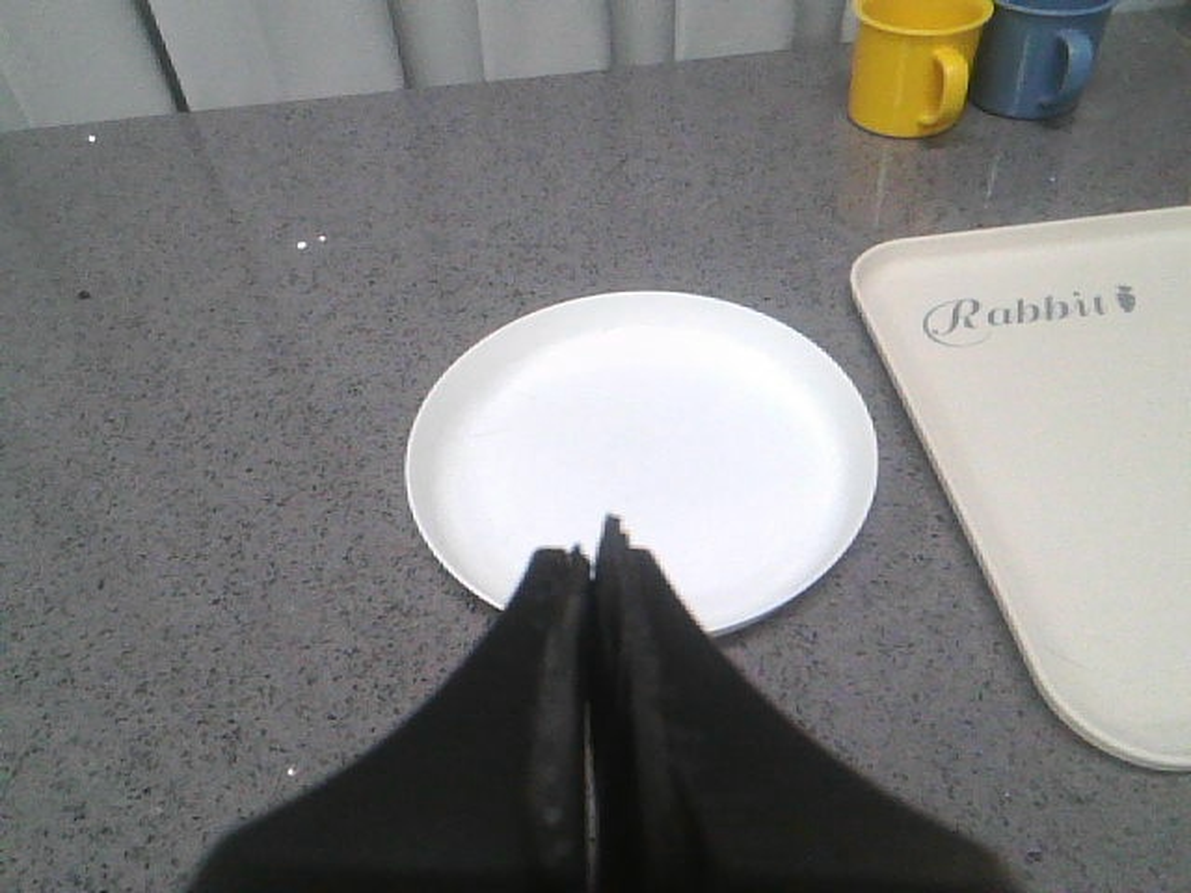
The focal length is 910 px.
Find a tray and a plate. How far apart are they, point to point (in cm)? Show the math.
Tray: at (1035, 343), depth ≈ 40.6 cm
Plate: at (676, 413), depth ≈ 39.9 cm
Gap in the image plane ≈ 16.2 cm
Depth gap = 40.6 - 39.9 = 0.7 cm
Total distance = sqrt(gap in the image plane^2 + depth gap^2) = sqrt(16.2^2 + 0.7^2) = 16.2 cm
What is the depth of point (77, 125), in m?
0.641
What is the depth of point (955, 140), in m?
0.544
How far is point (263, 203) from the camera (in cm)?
55.1
